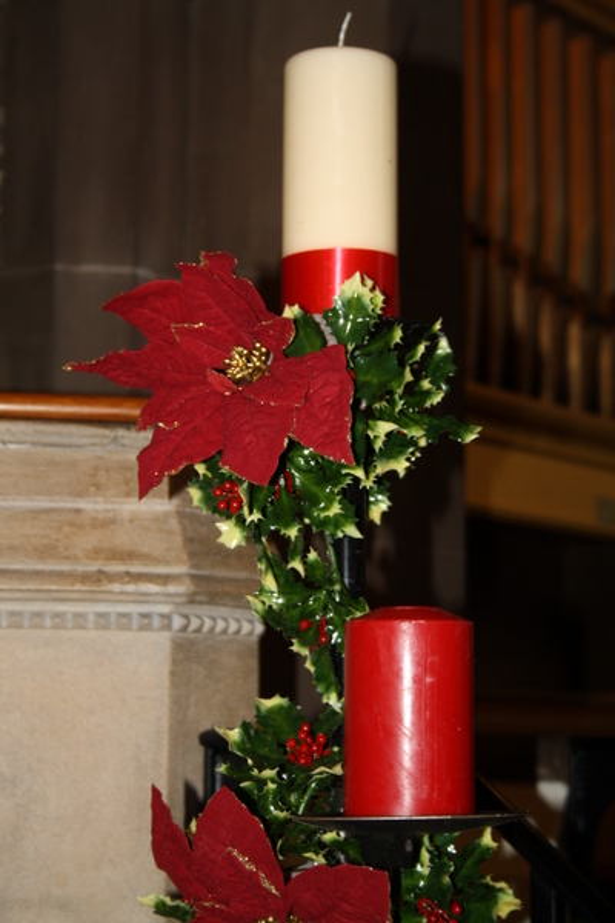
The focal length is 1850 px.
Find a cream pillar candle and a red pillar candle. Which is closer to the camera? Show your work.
Cream pillar candle: at (339, 174), depth ≈ 123.5 cm
Red pillar candle: at (408, 714), depth ≈ 108.4 cm
Compare the depths: 108.4 < 123.5
Closer to the camera: red pillar candle
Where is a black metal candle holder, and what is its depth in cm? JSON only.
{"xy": [403, 833], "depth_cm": 106.8}
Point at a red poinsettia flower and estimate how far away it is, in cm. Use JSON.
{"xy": [223, 377], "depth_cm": 117.0}
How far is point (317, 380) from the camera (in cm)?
114.2
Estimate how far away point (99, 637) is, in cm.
136.8
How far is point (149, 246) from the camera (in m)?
1.842
